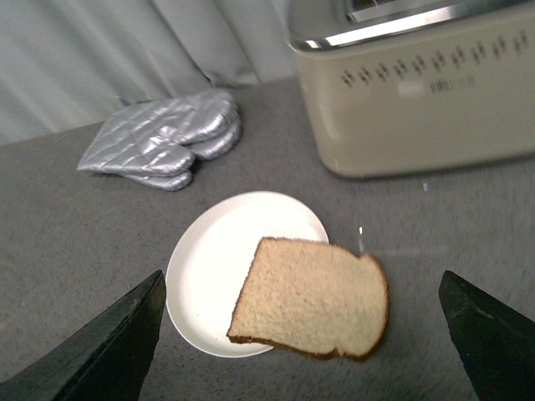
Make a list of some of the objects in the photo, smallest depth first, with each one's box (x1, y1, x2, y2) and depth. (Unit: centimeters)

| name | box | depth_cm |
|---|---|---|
| beige bread machine | [290, 0, 535, 177] | 27.0 |
| bread slice | [227, 238, 389, 360] | 29.1 |
| white plate | [166, 192, 328, 358] | 37.5 |
| silver oven mitt | [78, 89, 240, 190] | 48.9 |
| gray curtain | [0, 0, 295, 145] | 56.7 |

